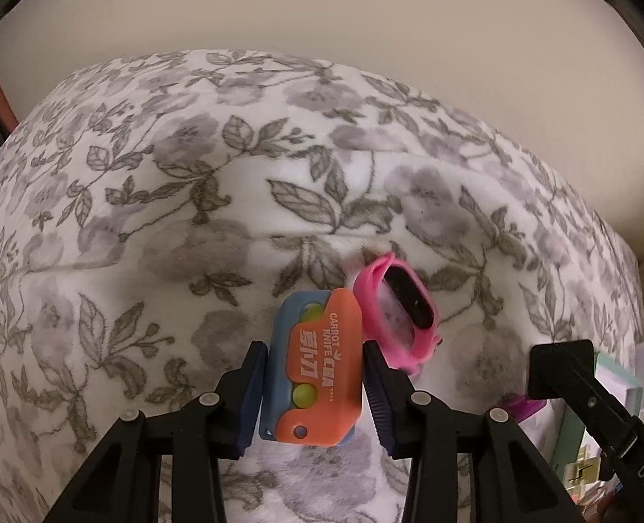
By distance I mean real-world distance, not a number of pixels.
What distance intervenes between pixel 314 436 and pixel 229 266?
0.339 ft

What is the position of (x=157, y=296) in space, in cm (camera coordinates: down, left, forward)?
(2.0, 9.9, 14.1)

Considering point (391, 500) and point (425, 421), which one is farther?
point (391, 500)

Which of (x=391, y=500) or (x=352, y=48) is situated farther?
(x=352, y=48)

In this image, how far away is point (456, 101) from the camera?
265 millimetres

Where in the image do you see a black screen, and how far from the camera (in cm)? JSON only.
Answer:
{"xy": [410, 297], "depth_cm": 15.0}

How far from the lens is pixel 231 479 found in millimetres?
106

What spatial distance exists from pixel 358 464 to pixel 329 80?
0.334m

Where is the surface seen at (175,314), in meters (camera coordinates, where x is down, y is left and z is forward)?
(0.030, 0.085, 0.139)

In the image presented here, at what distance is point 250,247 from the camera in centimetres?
15.6

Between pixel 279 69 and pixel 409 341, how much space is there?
0.300 m

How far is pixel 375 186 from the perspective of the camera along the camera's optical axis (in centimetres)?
18.9

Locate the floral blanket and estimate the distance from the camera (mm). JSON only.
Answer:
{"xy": [180, 196], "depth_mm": 171}

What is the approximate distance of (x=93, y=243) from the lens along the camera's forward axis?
14.8 cm

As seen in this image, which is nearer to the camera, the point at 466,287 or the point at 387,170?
the point at 466,287

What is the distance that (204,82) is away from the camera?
233 mm

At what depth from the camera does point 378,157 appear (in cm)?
19.9

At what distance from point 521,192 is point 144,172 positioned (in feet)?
1.161

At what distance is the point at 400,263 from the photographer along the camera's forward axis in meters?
0.154
